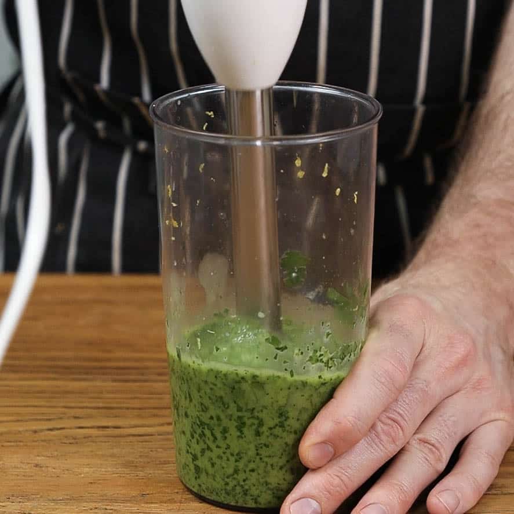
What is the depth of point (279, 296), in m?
0.72
